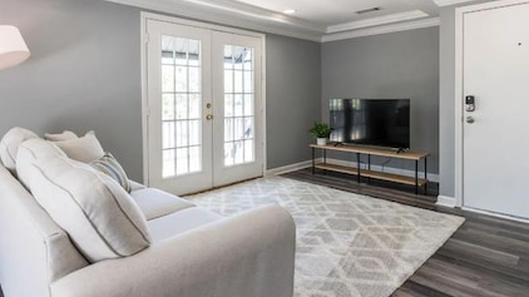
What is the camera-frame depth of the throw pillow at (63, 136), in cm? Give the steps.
Edges: (45, 138), (76, 133)
Actual span across the view ~ 25.8 cm
Span in pixels = sqrt((76 - 45)**2 + (138 - 133)**2) = 31 px
Focal length ~ 360 px
Distance = focal length * actual span / span in pixels = 360 * 25.8 / 31 = 299.6 cm
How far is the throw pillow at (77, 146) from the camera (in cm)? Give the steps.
Edges: (57, 146), (95, 134)
Actual span across the view ~ 31.3 cm
Span in pixels = sqrt((95 - 57)**2 + (146 - 134)**2) = 40 px
Distance = focal length * actual span / span in pixels = 360 * 31.3 / 40 = 281.7 cm
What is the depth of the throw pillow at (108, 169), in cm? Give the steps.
Edges: (92, 161), (130, 190)
Actual span across the view ~ 35.1 cm
Span in pixels = sqrt((130 - 92)**2 + (190 - 161)**2) = 48 px
Distance = focal length * actual span / span in pixels = 360 * 35.1 / 48 = 263.2 cm
